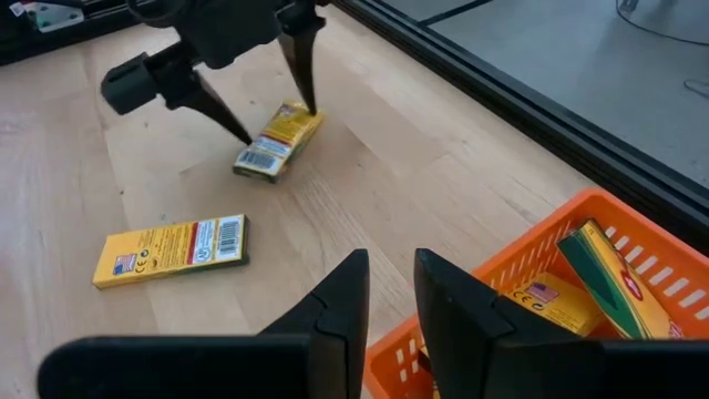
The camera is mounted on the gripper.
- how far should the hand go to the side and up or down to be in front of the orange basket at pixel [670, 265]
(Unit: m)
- right: 0.137 m, then down: 0.031 m
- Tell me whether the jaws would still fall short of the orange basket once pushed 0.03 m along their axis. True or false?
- true
